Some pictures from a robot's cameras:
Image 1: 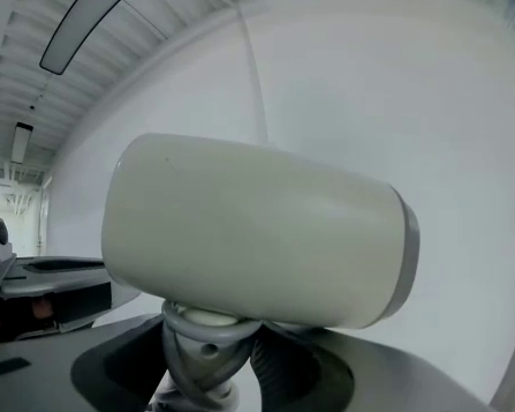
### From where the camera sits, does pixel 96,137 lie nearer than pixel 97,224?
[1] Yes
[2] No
2

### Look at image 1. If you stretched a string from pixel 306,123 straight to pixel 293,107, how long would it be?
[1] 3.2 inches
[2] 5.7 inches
1

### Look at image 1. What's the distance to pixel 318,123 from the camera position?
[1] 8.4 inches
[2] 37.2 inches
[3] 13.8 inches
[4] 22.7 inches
4

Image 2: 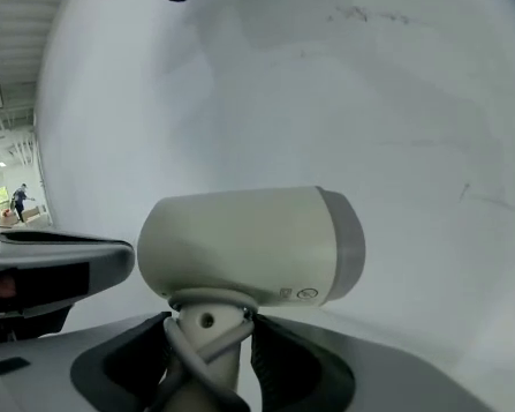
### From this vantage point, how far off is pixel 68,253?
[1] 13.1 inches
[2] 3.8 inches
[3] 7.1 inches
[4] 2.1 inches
4

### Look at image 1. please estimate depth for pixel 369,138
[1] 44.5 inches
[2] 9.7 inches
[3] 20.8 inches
3

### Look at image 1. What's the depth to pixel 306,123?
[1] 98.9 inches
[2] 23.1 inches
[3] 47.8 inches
2

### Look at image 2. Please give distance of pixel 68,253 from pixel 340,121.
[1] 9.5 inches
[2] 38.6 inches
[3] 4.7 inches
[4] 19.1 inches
1

